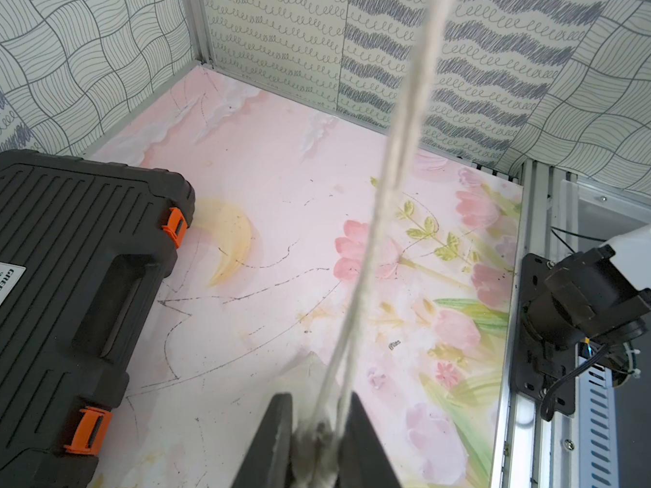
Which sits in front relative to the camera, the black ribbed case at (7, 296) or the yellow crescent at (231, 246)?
black ribbed case
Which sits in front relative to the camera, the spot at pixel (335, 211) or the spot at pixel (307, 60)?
spot at pixel (335, 211)
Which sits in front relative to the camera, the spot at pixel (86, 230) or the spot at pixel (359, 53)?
spot at pixel (86, 230)
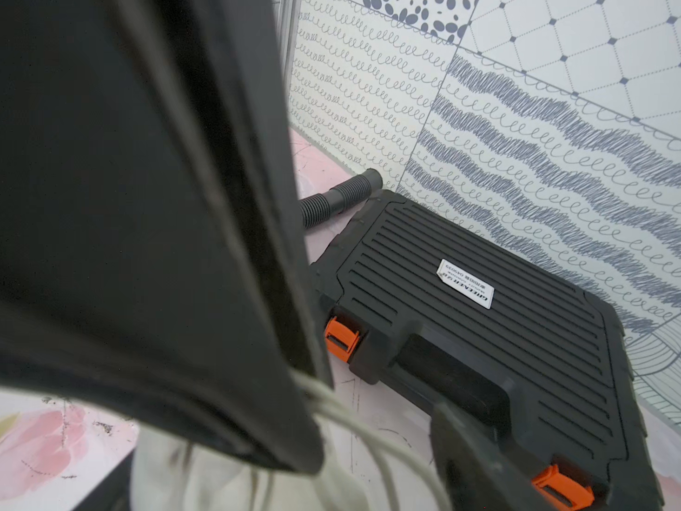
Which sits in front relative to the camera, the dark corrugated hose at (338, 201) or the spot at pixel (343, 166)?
dark corrugated hose at (338, 201)
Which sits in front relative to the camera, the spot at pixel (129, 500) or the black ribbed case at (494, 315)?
spot at pixel (129, 500)
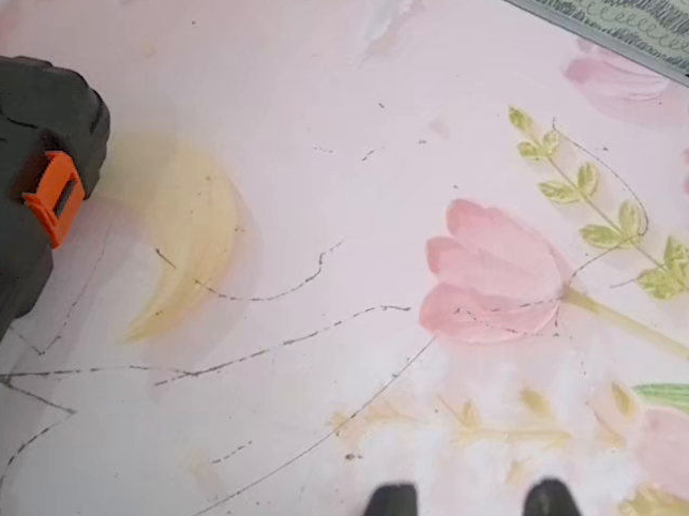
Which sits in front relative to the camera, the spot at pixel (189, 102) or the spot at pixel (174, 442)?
spot at pixel (174, 442)
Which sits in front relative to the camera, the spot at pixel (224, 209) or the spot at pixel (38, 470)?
spot at pixel (38, 470)
